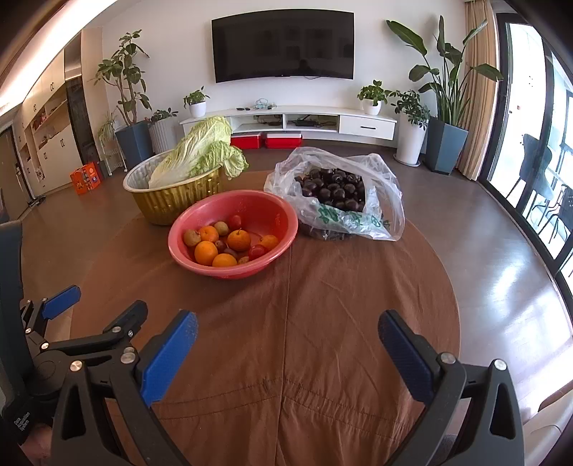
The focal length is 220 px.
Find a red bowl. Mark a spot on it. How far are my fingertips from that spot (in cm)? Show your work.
Where the fingertips would meet: at (289, 309), depth ≈ 12.9 cm
Red bowl: at (265, 214), depth ≈ 37.4 cm
Forward = object depth − fingertip depth = 37.4 − 12.9 = 24.5 cm
Right of the fingertips ≈ -3.8 cm
Down from the fingertips ≈ -9.5 cm
Total distance = √(forward² + right² + down²) = √(24.5² + (-3.8)² + (-9.5)²) = 26.6 cm
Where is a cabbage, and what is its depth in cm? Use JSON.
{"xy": [203, 149], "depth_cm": 35.8}
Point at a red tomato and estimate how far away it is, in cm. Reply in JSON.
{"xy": [257, 250], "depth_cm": 29.3}
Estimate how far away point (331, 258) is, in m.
0.336
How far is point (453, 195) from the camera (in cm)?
146.4
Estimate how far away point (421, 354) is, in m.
0.069
